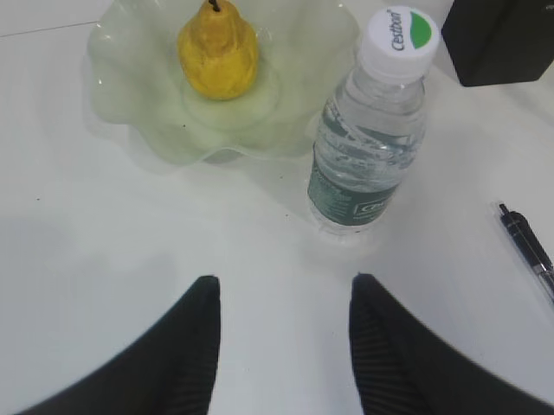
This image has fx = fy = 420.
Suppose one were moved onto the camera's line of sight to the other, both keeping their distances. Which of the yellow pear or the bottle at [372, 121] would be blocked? The yellow pear
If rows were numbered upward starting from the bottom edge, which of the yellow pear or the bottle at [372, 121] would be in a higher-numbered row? The yellow pear
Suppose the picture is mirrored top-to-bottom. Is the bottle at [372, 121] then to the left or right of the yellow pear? Right
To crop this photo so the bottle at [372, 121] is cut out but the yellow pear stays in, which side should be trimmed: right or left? Right
